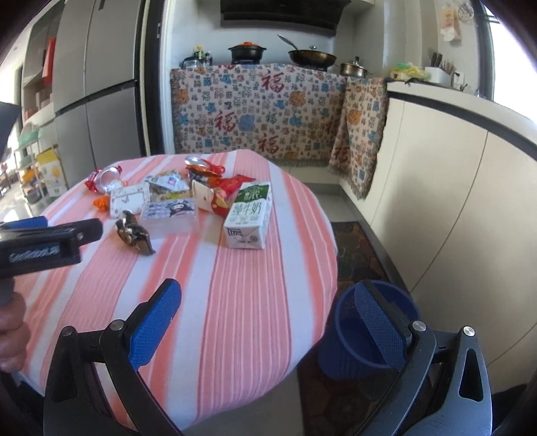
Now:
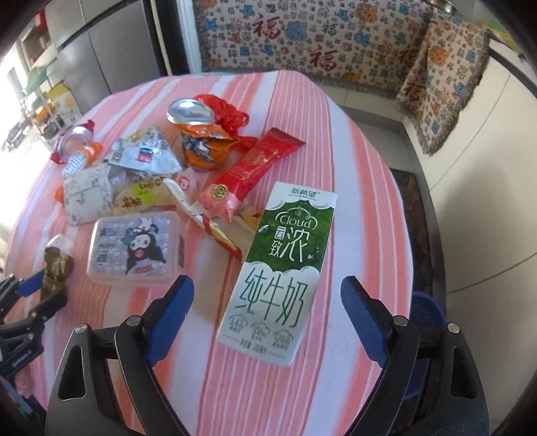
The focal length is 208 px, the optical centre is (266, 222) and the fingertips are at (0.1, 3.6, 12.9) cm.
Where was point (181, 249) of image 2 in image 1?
[198, 212]
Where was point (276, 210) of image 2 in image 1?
[243, 189]
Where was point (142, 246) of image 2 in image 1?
[179, 207]
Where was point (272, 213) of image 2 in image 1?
[243, 190]
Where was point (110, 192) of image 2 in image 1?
[149, 197]
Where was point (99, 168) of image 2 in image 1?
[143, 184]
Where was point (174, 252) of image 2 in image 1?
[196, 211]
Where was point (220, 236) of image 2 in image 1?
[220, 201]
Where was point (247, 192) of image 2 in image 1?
[230, 194]
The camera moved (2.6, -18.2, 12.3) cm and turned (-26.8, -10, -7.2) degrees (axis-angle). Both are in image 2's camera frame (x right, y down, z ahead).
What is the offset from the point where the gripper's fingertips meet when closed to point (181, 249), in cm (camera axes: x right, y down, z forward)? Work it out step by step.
Match in image 1: (198, 212)
Lens distortion: small
Corrected for the turn = (198, 212) rotated by (26.8, 10, 7.2) degrees = (238, 99)
Shift in y = 99 - 249 = -150 px
Pixels from centre = 99 - 222 = -123 px
Depth = (focal length * move down - pixels from centre * move ahead) / shift = (208 * (-18.2) - (-123) * 12.3) / (-150) = (-3785.6 - (-1512.9)) / (-150) = -2272.7 / (-150) = 15.2 cm
Right of the camera: about -6.6 cm
Down from the camera: about 2.1 cm
Offset = (right, down, depth) - fingertips = (-6.6, 2.1, 15.2) - (0.1, 3.6, 12.9) = (-6.7, -1.5, 2.3) cm
Between the fingers? no
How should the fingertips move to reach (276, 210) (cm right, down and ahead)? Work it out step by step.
Match in image 1: (243, 189)
Lens distortion: small
Corrected for the turn = (243, 189) rotated by (26.8, 10, 7.2) degrees = (291, 71)
Shift in y = 71 - 210 = -139 px
Pixels from centre = 71 - 222 = -151 px
Depth = (focal length * move down - pixels from centre * move ahead) / shift = (208 * (-18.2) - (-151) * 12.3) / (-139) = (-3785.6 - (-1857.3)) / (-139) = -1928.3 / (-139) = 13.9 cm
Right of the camera = (x - centre x) * depth / focal length = (276 - 266) * 13.9 / 208 = 0.7 cm
Down from the camera = (y - centre y) * depth / focal length = (210 - 222) * 13.9 / 208 = -0.8 cm
Offset = (right, down, depth) - fingertips = (0.7, -0.8, 13.9) - (0.1, 3.6, 12.9) = (0.6, -4.4, 1.0) cm
Between the fingers? no
